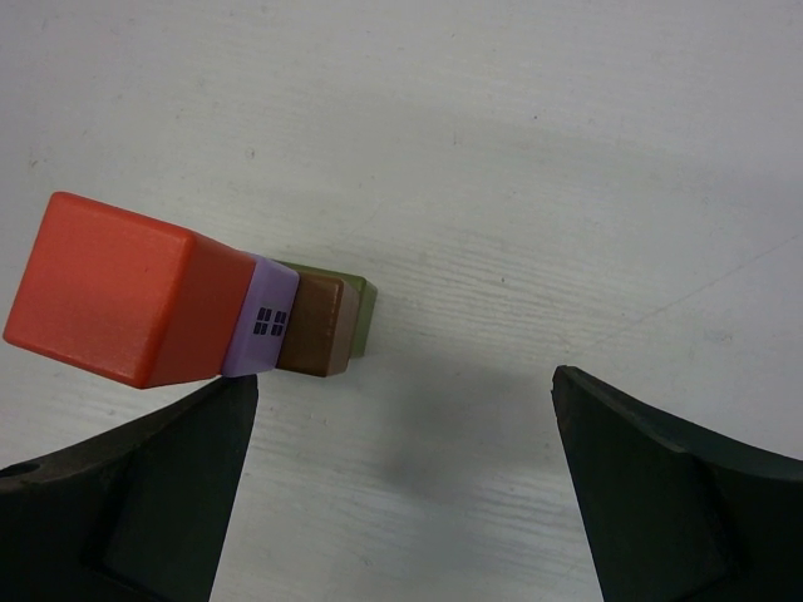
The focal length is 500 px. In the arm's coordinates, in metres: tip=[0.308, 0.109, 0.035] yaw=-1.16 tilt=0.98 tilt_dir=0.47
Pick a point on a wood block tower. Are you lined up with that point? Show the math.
Wood block tower: pixel (251, 314)
Spot straight below the gripper: (419, 366)
Gap right in the image ≈ -0.032 m
Gap up in the image ≈ 0.013 m
Image right, in the arm's axes = (cos(yaw), sin(yaw)) = (cos(-1.16), sin(-1.16)) = (0.399, -0.917)
Image up, in the arm's axes = (-sin(yaw), cos(yaw)) = (0.917, 0.399)
Move = gap right × image right + gap up × image up = -0.032 × (0.399, -0.917) + 0.013 × (0.917, 0.399) = (-0.001, 0.035) m
Target = tip + move = (0.308, 0.109) + (-0.001, 0.035) = (0.307, 0.144) m
Distance to move = √((-0.001)² + 0.035²) = 0.035 m
Lined up (within 0.02 m)? 0.035 ≥ 0.02, so no
